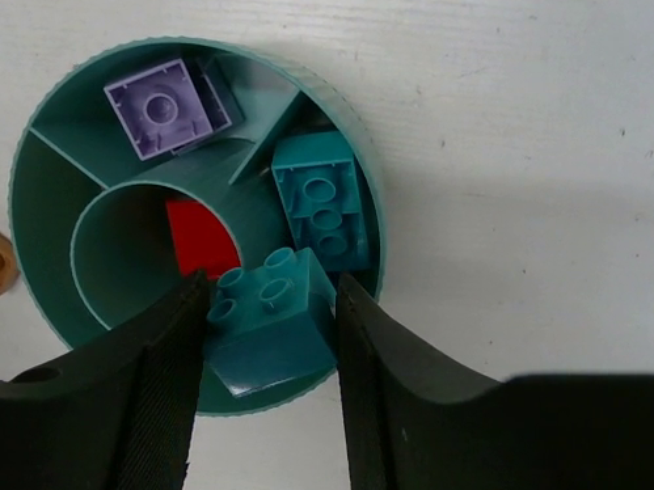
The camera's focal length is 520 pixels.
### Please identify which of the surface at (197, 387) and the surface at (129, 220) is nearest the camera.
The surface at (197, 387).

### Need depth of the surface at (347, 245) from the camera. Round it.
About 22 cm.

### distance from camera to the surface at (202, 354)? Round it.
About 13 cm.

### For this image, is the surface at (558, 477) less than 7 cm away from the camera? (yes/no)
Yes.

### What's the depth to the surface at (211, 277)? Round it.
About 20 cm.

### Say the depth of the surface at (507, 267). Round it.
About 28 cm.

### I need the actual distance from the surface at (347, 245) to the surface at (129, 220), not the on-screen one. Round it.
About 9 cm.

